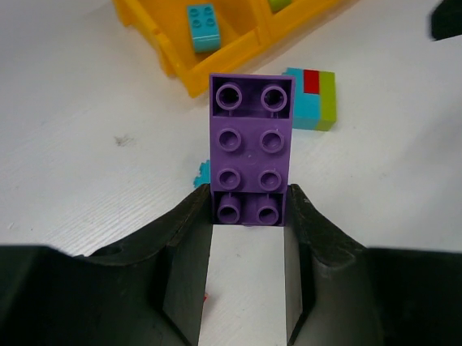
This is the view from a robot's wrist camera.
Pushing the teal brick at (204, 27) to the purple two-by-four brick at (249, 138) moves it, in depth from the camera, closer
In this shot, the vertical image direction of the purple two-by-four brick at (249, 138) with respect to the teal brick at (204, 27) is down.
